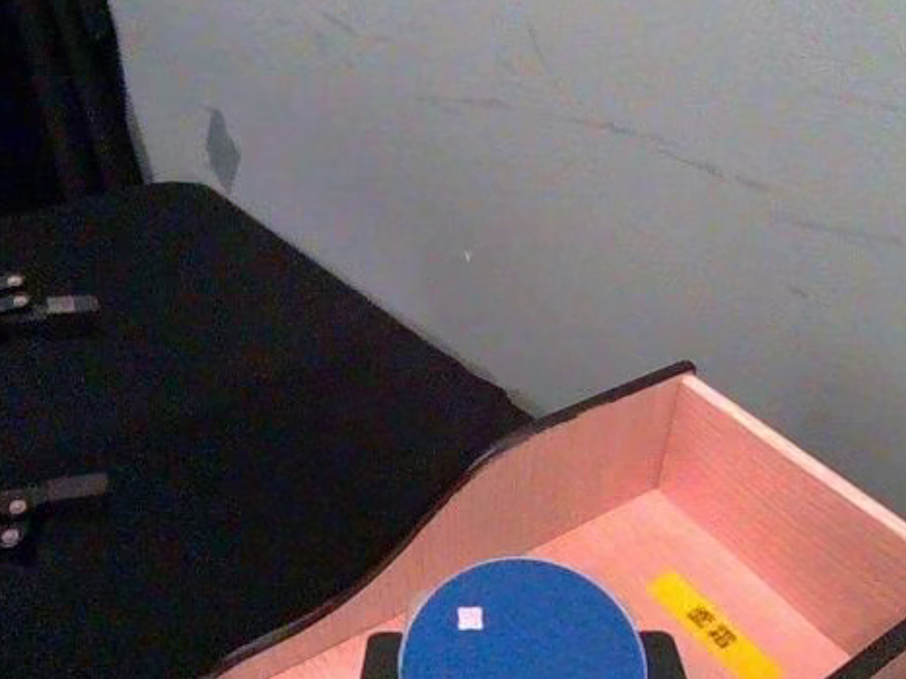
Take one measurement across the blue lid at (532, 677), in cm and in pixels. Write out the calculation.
Actual size ~ 4.5 cm
Edge pixels: (399, 677), (644, 677)
Size in the image = 644 - 399 = 245 px
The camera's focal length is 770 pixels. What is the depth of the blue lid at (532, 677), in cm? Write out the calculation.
Depth = focal length * actual size / size in the image = 770 * 4.5 / 245 = 14.1 cm
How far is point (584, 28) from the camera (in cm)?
32.6
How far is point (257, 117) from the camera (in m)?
0.599
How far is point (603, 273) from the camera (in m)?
0.377
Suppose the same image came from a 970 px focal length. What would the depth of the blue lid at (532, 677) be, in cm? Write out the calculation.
Depth = focal length * actual size / size in the image = 970 * 4.5 / 245 = 17.8 cm
